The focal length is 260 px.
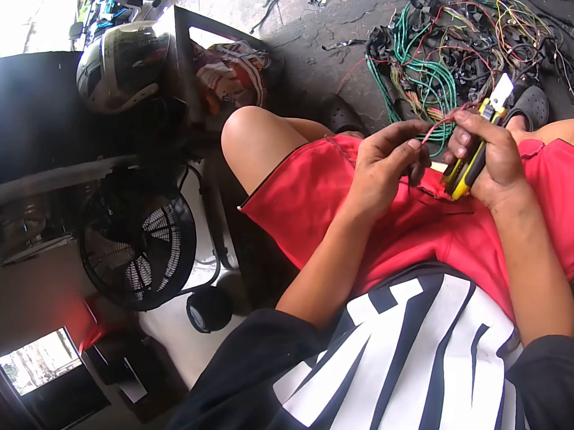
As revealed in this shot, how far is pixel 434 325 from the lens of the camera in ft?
0.72

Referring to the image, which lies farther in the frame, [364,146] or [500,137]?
[364,146]

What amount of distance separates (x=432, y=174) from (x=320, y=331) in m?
0.28

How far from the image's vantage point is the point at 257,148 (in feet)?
1.15

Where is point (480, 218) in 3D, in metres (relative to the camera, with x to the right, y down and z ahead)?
(0.259, 0.004, 0.282)

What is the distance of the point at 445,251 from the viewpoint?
0.840 ft

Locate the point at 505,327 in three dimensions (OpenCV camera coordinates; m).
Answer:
(0.244, 0.129, 0.195)

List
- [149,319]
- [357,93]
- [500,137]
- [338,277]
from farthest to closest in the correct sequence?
1. [149,319]
2. [357,93]
3. [338,277]
4. [500,137]

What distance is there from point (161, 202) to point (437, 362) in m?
1.18

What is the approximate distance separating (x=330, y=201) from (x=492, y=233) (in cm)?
22.5

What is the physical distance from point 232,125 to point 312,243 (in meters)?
0.21

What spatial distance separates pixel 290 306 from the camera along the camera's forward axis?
0.34m

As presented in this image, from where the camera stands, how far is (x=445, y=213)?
0.31 meters

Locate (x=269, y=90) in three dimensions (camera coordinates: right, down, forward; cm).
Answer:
(-7.8, -50.6, 97.4)

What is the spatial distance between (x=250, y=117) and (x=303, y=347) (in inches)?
12.44

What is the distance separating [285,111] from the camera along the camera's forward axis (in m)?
0.95

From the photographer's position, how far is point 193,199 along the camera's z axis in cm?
115.5

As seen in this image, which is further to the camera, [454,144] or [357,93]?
[357,93]

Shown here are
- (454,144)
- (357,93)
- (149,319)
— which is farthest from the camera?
(149,319)

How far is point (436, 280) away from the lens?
0.25 meters

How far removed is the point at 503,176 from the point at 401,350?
0.641ft

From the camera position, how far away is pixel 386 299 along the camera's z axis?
0.28 metres

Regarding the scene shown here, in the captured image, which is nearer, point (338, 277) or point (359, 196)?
point (359, 196)
